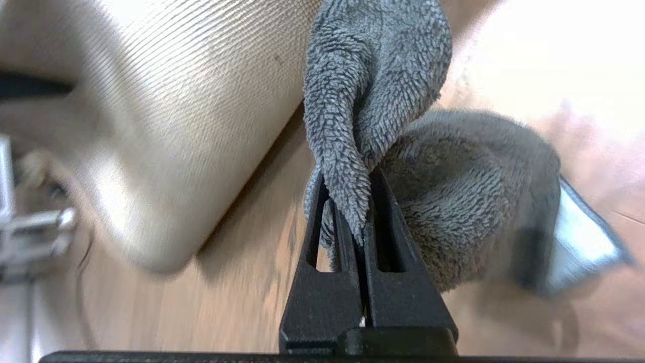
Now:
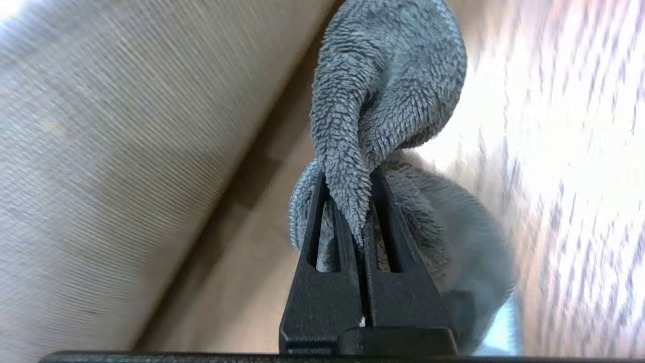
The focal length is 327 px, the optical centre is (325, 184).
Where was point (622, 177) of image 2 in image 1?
out of view
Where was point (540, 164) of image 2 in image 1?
out of view
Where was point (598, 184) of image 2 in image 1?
out of view
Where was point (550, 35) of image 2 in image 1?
out of view
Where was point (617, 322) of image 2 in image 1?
out of view
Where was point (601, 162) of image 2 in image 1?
out of view
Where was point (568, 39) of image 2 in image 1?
out of view
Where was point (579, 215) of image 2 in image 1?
out of view
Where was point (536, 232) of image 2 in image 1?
out of view
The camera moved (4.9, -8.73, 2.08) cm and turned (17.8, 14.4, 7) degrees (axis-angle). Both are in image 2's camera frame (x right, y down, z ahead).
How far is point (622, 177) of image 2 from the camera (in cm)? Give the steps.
Match in image 1: out of view, so can't triangulate
Estimated depth ≈ 17.1 cm
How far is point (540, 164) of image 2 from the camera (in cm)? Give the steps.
Match in image 1: out of view, so can't triangulate
Estimated depth ≈ 18.7 cm
